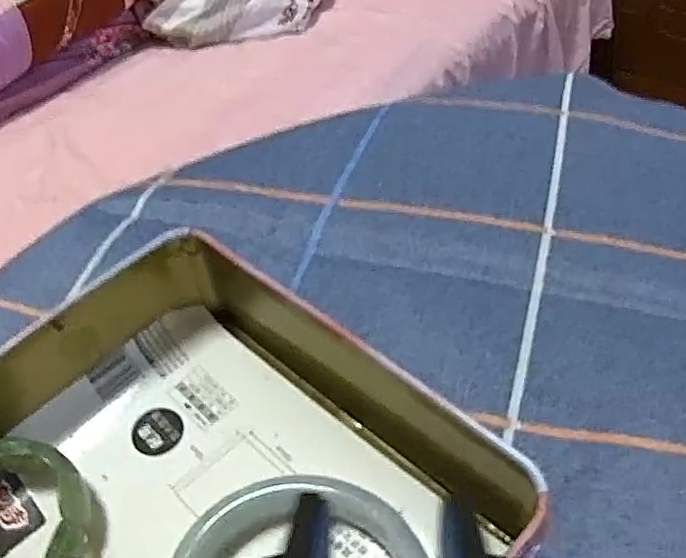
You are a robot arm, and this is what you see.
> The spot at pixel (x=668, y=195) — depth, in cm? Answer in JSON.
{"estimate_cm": 24.7}
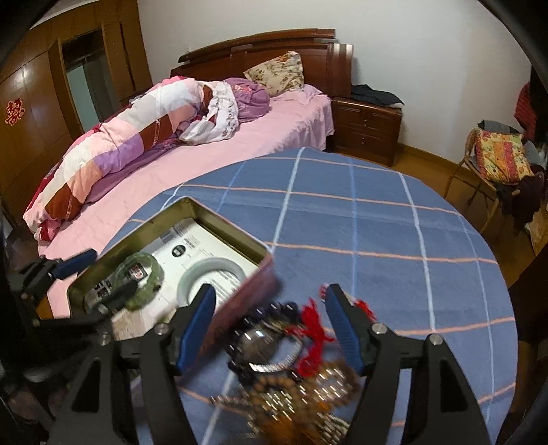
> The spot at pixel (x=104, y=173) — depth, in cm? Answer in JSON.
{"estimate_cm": 64.8}
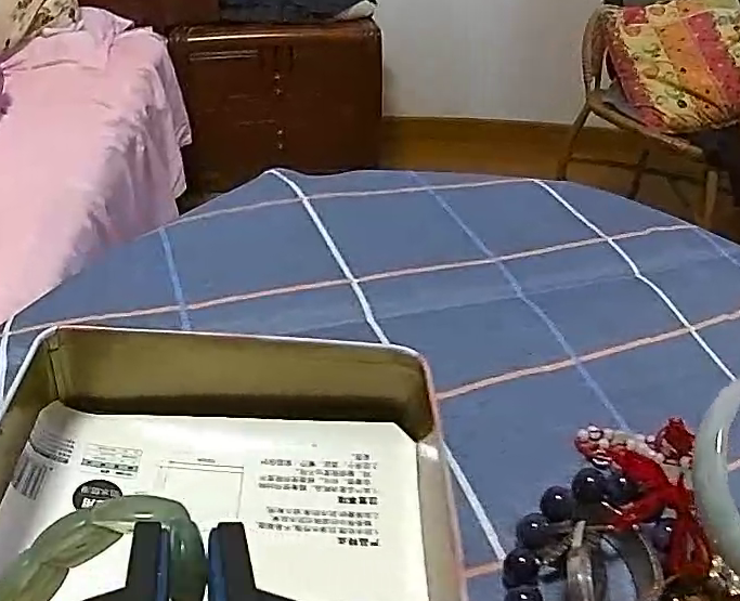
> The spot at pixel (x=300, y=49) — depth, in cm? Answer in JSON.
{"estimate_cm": 159.4}
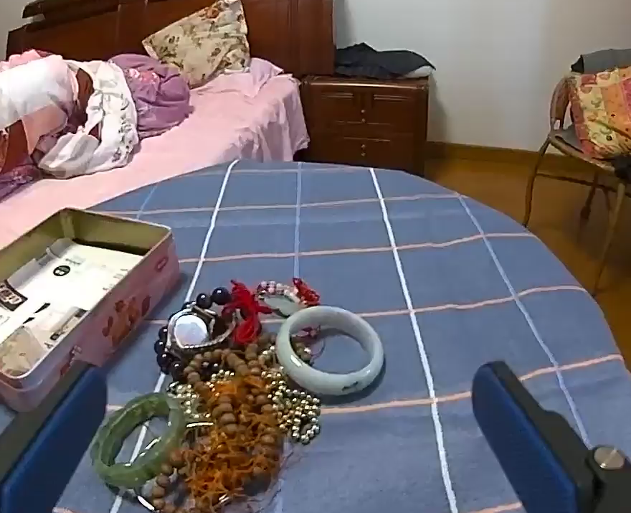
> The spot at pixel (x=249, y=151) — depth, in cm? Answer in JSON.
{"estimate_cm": 127.6}
